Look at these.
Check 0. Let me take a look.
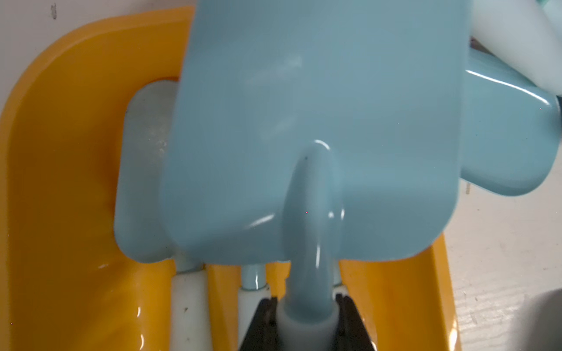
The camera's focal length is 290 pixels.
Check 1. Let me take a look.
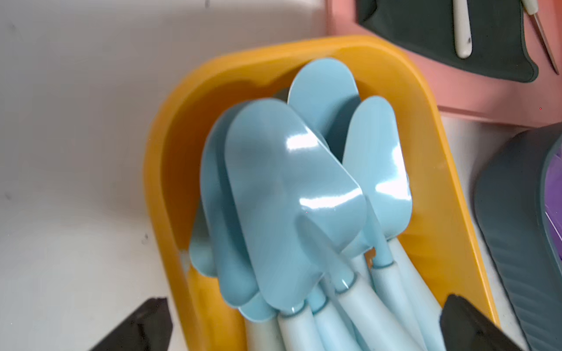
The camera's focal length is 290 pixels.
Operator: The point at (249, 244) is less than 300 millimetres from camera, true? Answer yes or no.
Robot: yes
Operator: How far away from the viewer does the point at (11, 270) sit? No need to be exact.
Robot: around 149 millimetres
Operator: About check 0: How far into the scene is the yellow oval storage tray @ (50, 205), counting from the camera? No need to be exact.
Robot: around 136 millimetres
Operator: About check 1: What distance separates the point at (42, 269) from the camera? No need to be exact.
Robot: around 153 millimetres
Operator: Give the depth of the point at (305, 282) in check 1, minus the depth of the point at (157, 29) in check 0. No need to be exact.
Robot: 23 millimetres
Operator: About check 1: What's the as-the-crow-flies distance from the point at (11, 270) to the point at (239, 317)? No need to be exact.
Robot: around 109 millimetres
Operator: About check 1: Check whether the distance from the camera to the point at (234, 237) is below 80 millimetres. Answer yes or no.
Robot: no
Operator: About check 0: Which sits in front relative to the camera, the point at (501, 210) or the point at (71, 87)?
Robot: the point at (71, 87)
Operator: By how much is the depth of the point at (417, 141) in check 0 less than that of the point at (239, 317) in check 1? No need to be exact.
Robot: 110 millimetres
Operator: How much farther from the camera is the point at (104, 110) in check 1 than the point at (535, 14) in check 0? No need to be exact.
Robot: 57 millimetres
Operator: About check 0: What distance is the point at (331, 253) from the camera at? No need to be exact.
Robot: around 76 millimetres
